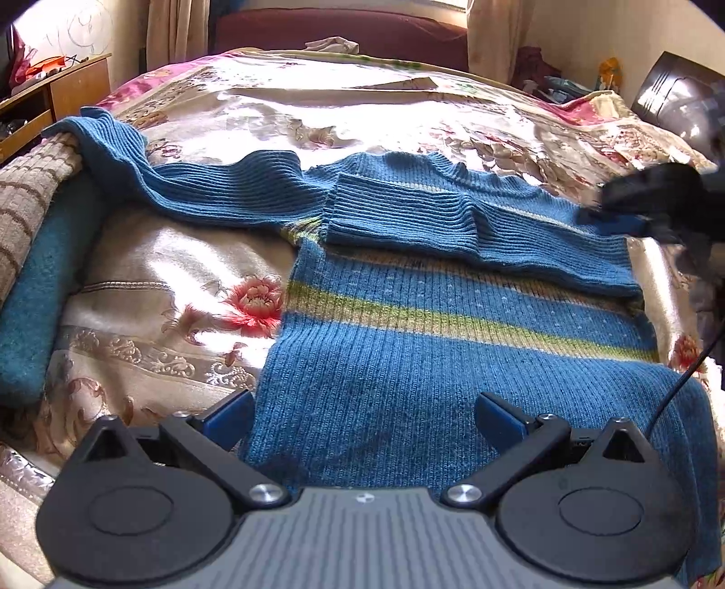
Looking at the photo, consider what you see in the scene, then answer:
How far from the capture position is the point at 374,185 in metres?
0.283

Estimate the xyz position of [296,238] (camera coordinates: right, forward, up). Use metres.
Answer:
(-0.048, 0.234, 0.054)

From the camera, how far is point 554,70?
4.553ft

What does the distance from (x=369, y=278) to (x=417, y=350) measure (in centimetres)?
6.5

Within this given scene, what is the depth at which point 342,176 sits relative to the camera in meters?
0.284

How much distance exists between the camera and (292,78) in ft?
2.187

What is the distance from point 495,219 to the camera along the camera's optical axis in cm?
28.1

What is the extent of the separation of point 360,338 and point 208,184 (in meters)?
0.202

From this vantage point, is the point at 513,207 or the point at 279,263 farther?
the point at 513,207

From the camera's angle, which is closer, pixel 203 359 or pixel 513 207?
pixel 203 359

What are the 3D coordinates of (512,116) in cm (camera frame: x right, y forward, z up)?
(35.4, 65.0, 47.4)

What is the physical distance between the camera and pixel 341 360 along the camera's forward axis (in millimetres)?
175

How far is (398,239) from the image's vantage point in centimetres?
24.3

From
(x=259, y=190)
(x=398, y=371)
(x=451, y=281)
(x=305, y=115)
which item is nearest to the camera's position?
(x=398, y=371)

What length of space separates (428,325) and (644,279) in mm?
309

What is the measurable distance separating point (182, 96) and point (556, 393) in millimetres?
762

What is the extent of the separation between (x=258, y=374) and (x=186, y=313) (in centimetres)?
6.4

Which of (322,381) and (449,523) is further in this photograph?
(322,381)

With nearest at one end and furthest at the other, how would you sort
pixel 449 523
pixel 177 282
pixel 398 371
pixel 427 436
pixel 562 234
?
pixel 449 523 → pixel 427 436 → pixel 398 371 → pixel 177 282 → pixel 562 234

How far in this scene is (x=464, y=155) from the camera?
411 mm

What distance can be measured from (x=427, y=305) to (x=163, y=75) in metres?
0.994

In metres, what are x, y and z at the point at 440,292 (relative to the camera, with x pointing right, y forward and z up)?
(0.051, 0.224, 0.015)

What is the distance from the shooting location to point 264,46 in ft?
4.983
